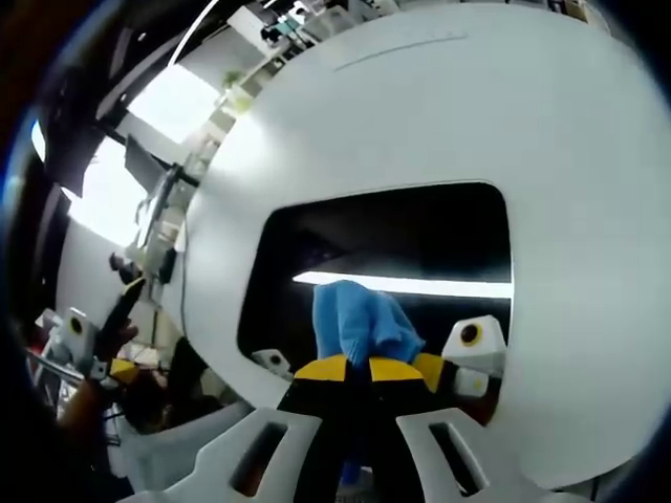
Report the depth value at the surface at column 403, row 371.
a: 34.3 cm b: 21.7 cm c: 8.7 cm d: 13.8 cm
-> c
Given 40 cm, is the surface at column 293, row 193 nearer the camera than that?
a: Yes b: No
-> a
Measure how far the surface at column 224, row 90 and the surface at column 403, row 371 are from each other.
a: 130.8 cm b: 504.6 cm c: 991.2 cm d: 256.9 cm
-> b
From where this photo was taken, how far away is the surface at column 224, row 90?
a: 603.8 cm b: 294.2 cm
-> b
